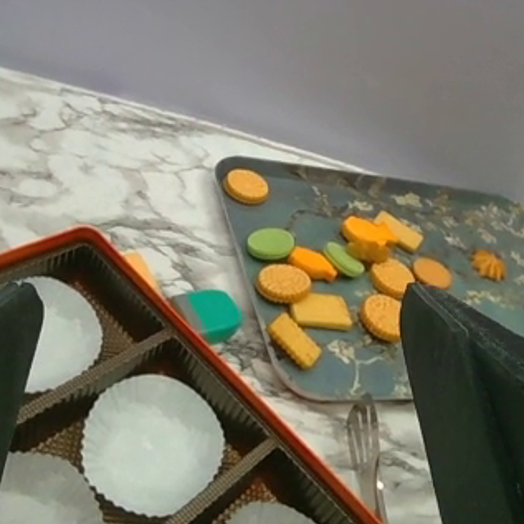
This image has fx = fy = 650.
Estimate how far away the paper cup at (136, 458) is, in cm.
43.0
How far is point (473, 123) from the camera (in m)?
0.79
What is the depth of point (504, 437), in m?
0.09
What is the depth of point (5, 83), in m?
0.70
